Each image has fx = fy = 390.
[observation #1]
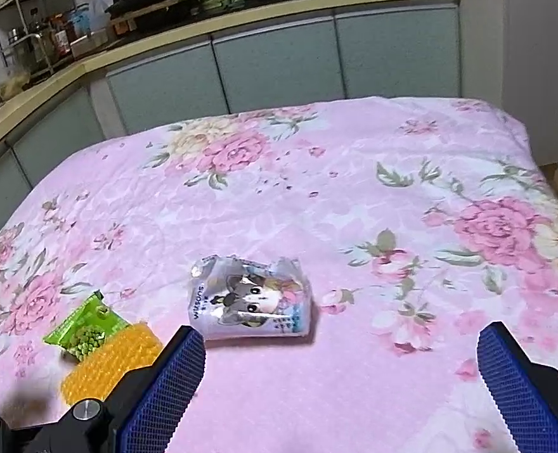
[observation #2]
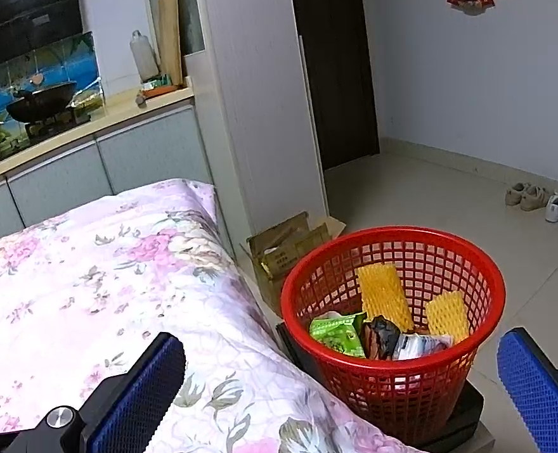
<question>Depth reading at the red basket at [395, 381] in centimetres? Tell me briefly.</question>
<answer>Roughly 27.9cm from the viewpoint.</answer>
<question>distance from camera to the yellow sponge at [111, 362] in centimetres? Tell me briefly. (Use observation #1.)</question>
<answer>It's about 21.7cm away.</answer>
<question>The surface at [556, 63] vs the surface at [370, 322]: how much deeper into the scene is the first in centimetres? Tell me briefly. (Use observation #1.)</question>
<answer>54.6cm.</answer>
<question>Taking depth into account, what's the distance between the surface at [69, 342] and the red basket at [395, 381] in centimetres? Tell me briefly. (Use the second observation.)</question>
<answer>30.5cm or so.</answer>
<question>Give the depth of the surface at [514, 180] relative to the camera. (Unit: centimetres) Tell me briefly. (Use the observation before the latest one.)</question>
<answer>The camera is 29.2cm from the surface at [514, 180].</answer>
